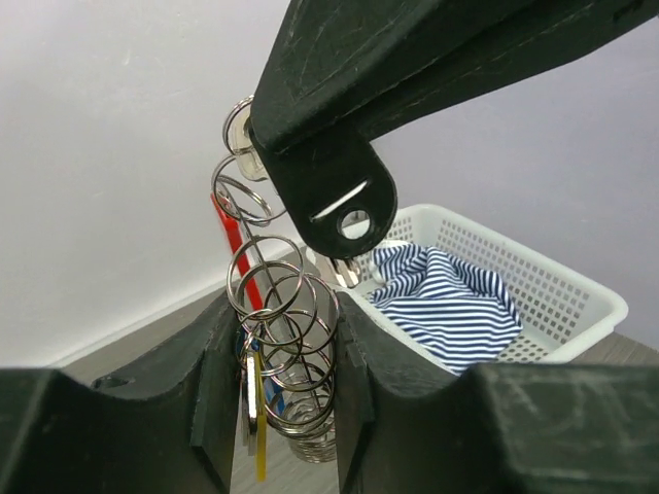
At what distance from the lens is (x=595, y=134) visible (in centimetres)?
61.9

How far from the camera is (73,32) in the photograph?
0.506 metres

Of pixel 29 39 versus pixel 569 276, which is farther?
pixel 569 276

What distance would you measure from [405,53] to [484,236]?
25.73 inches

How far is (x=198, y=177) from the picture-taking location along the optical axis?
0.695 m

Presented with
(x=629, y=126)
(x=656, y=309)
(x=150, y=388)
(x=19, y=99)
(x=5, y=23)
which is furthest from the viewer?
(x=656, y=309)

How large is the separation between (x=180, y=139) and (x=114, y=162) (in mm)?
104

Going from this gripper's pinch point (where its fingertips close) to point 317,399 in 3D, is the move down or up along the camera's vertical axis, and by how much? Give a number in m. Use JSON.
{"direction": "down", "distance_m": 0.027}

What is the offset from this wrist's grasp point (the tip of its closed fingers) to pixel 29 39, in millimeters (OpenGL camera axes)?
(-327, 256, -329)

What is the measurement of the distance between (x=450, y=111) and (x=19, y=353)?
0.762 meters

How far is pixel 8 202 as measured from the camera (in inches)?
20.40

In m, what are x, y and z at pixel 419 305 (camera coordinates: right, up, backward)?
(0.123, -0.081, -0.628)

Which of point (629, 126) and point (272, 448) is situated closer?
point (272, 448)

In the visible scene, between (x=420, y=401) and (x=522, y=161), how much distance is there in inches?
28.63

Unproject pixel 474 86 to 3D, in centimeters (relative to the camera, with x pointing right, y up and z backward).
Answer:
(3.0, 3.3, -9.4)

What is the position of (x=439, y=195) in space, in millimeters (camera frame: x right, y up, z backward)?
(200, 96, -840)

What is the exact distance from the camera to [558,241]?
2.331 feet

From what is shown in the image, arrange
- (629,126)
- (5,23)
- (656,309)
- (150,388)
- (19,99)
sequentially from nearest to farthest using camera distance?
(150,388) < (5,23) < (19,99) < (629,126) < (656,309)

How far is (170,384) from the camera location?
0.229 ft

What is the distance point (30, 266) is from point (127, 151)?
0.663 feet

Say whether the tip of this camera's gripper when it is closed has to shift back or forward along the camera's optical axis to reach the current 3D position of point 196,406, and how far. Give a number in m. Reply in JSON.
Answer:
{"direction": "back", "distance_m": 0.067}

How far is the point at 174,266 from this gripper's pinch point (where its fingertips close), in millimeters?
626

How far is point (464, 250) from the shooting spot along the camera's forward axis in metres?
0.731

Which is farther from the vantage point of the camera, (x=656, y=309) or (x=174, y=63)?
(x=656, y=309)

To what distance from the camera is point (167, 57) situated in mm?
593

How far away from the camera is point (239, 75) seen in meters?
0.680

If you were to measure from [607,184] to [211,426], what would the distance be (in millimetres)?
681
